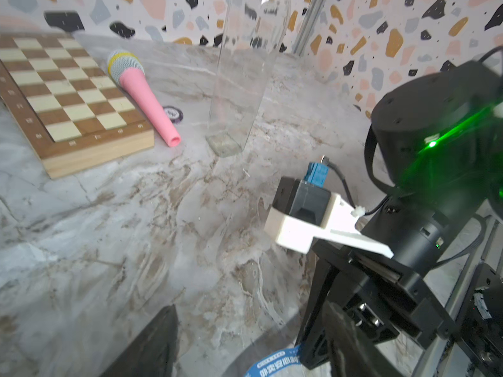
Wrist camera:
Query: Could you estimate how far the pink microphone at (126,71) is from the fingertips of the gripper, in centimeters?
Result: 36.9 centimeters
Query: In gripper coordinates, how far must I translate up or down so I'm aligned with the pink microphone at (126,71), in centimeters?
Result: Up 9.7 centimeters
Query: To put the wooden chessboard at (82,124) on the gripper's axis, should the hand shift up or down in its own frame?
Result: Up
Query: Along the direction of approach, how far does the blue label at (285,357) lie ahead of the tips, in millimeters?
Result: 42 millimeters
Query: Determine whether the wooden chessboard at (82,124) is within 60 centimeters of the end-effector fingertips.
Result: Yes
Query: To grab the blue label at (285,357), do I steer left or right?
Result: Right
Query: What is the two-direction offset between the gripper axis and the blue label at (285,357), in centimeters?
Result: Right 3.0 centimeters, down 11.2 centimeters
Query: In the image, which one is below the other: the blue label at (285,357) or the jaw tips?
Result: The blue label at (285,357)
